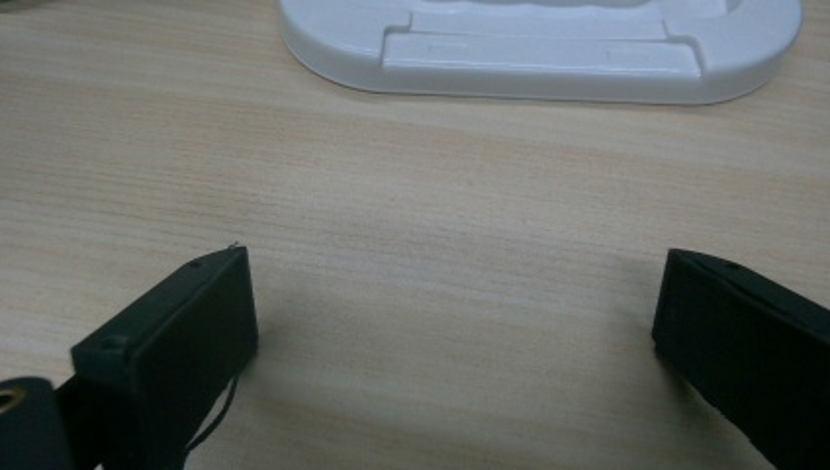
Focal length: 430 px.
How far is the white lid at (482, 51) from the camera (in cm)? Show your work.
True size: about 14.7 cm
Edge pixels: (292, 51), (783, 51)
Size in the image = 783 - 292 = 491 px
Depth = focal length * true size / size in the image = 430 * 14.7 / 491 = 12.9 cm
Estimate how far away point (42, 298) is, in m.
0.102
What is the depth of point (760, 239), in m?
0.109
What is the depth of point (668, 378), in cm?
9.3
